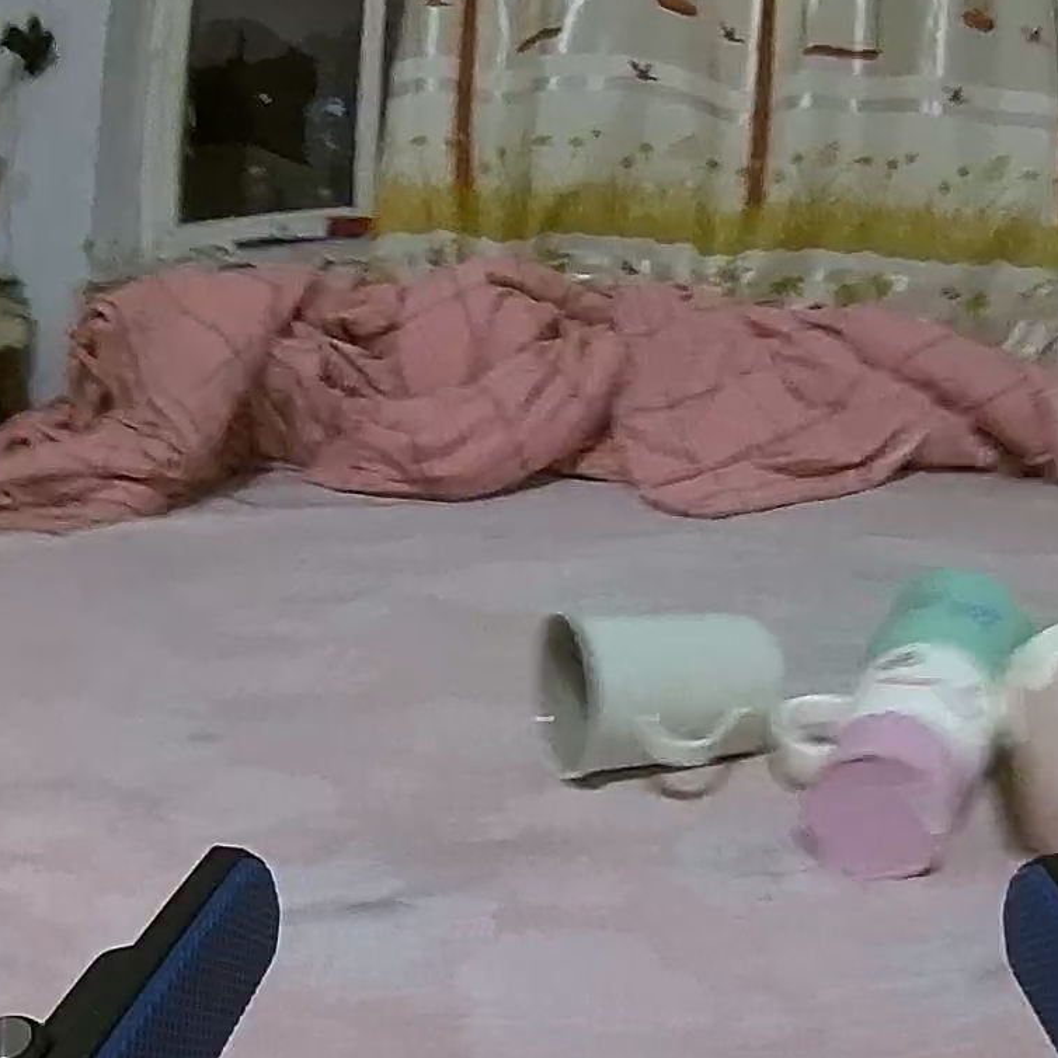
Question: What is the maximum extent of the white mug @ (681, 691)?
1) 0.25 m
2) 0.12 m
3) 0.06 m
Answer: 2

Question: Say the depth of the pink quilt @ (486, 375).
1) 3.32 m
2) 2.25 m
3) 1.04 m
4) 1.53 m
Answer: 3

Question: Say the depth of the white mug @ (681, 691).
1) 0.41 m
2) 1.42 m
3) 0.22 m
4) 0.76 m
Answer: 1

